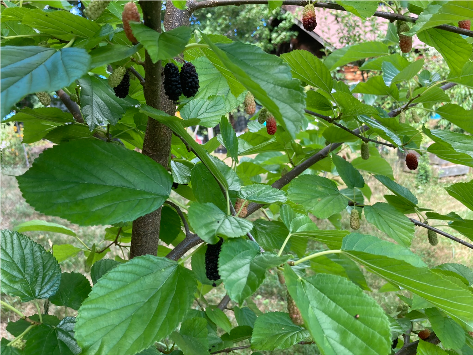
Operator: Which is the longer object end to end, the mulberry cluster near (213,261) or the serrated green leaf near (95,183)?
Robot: the serrated green leaf
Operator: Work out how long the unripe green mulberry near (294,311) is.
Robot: approx. 2.5 cm
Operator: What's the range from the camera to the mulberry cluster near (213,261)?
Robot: approx. 31.4 cm
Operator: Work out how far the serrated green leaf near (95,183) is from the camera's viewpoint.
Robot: approx. 29.9 cm
